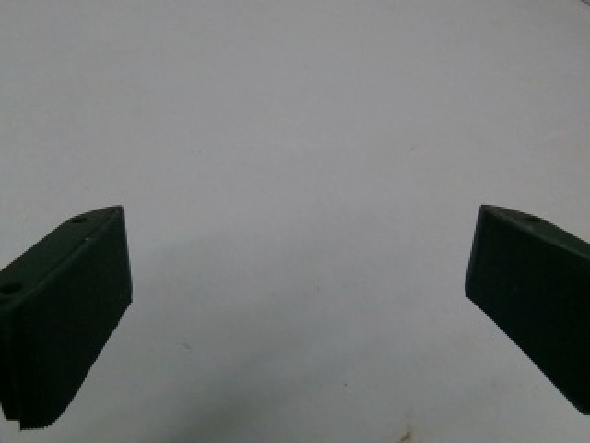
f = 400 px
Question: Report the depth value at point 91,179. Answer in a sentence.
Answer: The camera is separated from point 91,179 by 16.4 cm.

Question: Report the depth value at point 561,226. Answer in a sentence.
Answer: The camera is separated from point 561,226 by 19.1 cm.

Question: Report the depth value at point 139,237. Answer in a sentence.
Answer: The camera is separated from point 139,237 by 15.3 cm.

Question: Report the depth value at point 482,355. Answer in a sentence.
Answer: The camera is separated from point 482,355 by 14.9 cm.

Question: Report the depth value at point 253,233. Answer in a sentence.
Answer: The camera is separated from point 253,233 by 16.2 cm.

